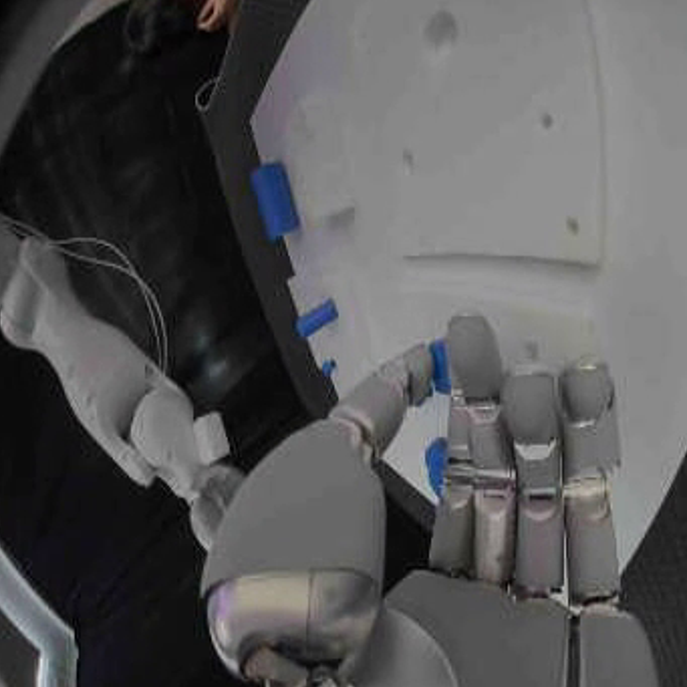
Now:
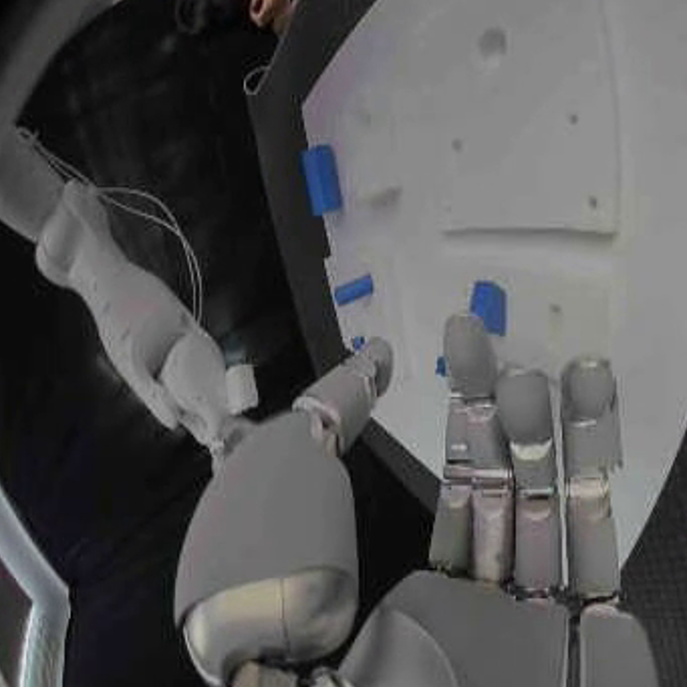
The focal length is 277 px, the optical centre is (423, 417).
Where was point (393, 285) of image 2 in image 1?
[359, 311]
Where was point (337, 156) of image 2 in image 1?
[289, 173]
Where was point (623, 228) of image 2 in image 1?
[611, 251]
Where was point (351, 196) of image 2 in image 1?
[307, 216]
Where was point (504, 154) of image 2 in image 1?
[466, 166]
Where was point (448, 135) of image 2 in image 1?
[400, 147]
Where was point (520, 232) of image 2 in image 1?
[490, 256]
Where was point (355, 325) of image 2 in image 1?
[325, 351]
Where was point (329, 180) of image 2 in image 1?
[283, 201]
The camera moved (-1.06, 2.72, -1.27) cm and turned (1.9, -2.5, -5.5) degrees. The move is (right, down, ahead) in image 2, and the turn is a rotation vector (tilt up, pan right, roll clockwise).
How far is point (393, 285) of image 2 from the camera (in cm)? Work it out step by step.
Same point in image 1: (359, 311)
Lens distortion: too large to triangulate
Estimated depth ~ 23.7 cm
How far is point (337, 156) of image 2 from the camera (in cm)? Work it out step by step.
Same point in image 1: (289, 173)
Lens distortion: too large to triangulate
Estimated depth ~ 22.9 cm
